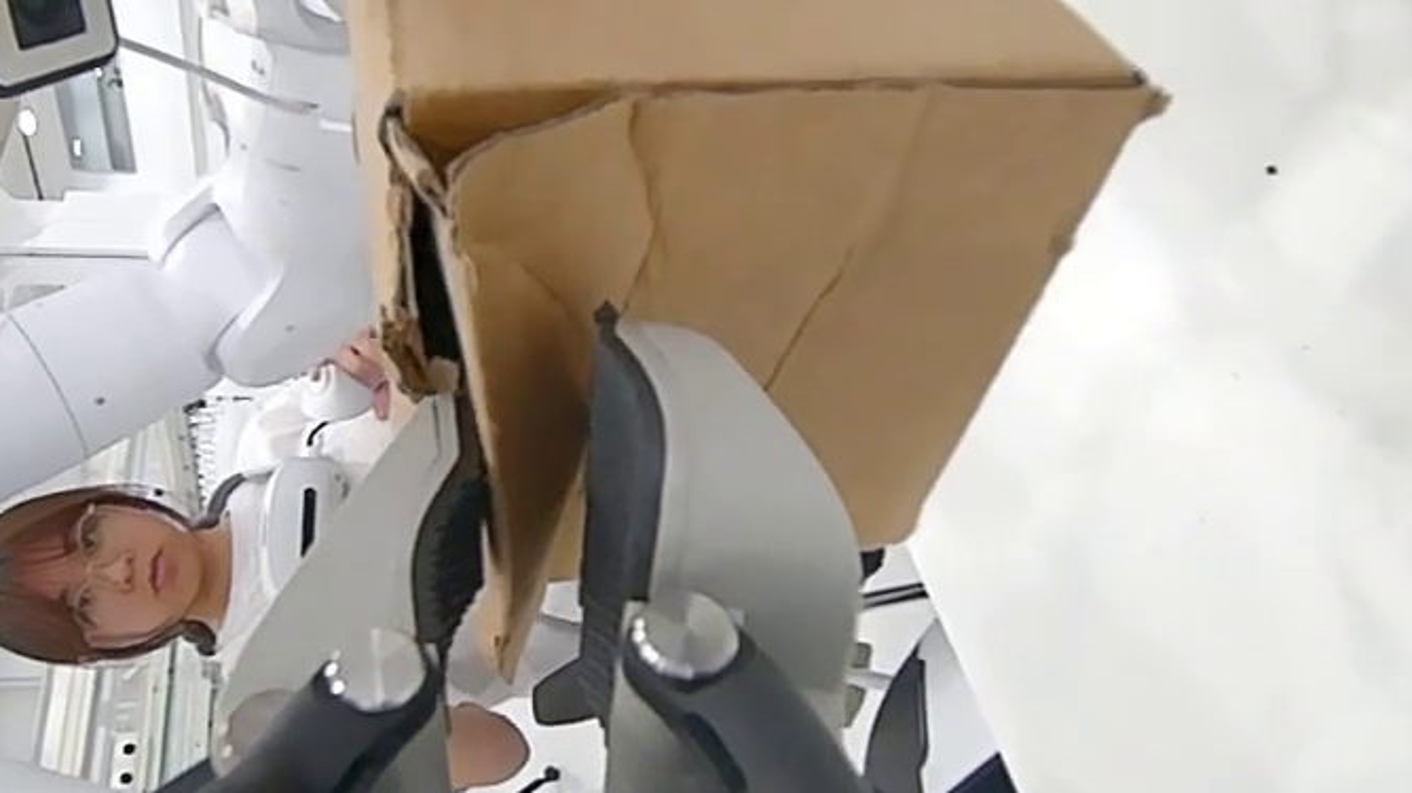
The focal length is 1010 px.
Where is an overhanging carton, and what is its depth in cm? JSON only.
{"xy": [787, 117], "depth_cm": 10.7}
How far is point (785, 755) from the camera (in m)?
0.07
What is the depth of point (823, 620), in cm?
9.2
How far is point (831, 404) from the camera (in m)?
0.14
